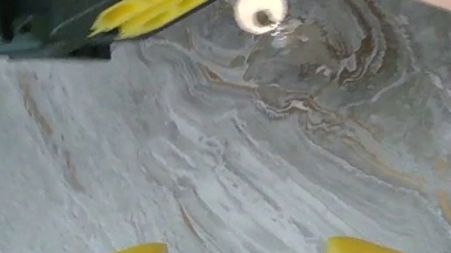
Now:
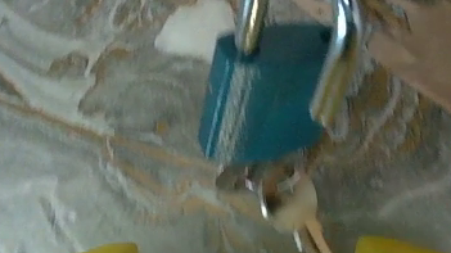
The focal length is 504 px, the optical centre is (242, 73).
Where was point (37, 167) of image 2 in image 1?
[229, 106]
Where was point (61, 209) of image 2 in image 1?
[240, 122]
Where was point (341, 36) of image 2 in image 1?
moved
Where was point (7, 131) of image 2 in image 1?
[215, 93]
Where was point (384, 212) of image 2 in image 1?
[375, 98]
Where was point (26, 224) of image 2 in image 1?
[226, 130]
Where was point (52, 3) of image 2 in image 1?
[228, 36]
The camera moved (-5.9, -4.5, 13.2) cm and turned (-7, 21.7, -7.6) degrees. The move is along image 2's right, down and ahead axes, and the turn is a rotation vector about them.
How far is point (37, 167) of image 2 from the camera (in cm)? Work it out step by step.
Match in image 1: (229, 106)
Lens distortion: small
Without the rotation = (229, 106) rotated by (7, -21.7, 7.6) degrees = (26, 28)
Disparity in y = 28 − 167 = -139 px
Pixels from centre = 28 − 73 = -45 px
Depth = (focal length × move down − pixels from centre × move ahead) ÷ disparity = (504 × (-4.5) − (-45) × 13.2) ÷ (-139) = (-2268 − (-594)) ÷ (-139) = -1674 ÷ (-139) = 12.0 cm
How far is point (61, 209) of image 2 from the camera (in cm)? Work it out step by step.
Match in image 1: (240, 122)
Lens distortion: small
Without the rotation = (240, 122) rotated by (7, -21.7, 7.6) degrees = (37, 47)
Disparity in y = 47 − 209 = -162 px
Pixels from centre = 47 − 73 = -26 px
Depth = (focal length × move down − pixels from centre × move ahead) ÷ disparity = (504 × (-4.5) − (-26) × 13.2) ÷ (-162) = (-2268 − (-343.2)) ÷ (-162) = -1924.8 ÷ (-162) = 11.9 cm
